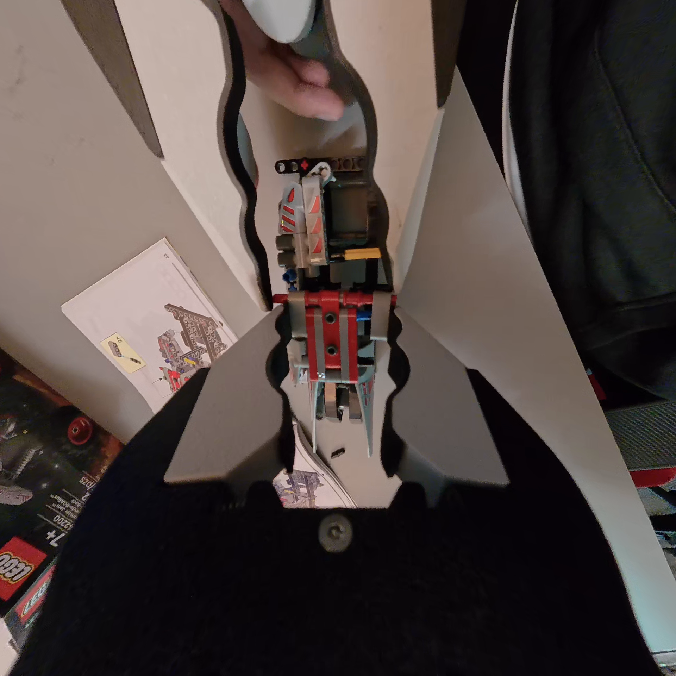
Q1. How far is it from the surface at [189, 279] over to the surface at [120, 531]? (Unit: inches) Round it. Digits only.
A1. 8

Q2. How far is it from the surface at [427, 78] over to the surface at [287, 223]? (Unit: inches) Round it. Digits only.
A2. 3

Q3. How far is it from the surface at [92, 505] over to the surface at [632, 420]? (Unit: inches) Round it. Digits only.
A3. 16

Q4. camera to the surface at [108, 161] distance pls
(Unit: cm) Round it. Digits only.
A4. 19

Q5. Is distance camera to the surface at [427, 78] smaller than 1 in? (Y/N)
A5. N.

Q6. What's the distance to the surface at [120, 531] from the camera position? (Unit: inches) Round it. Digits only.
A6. 2

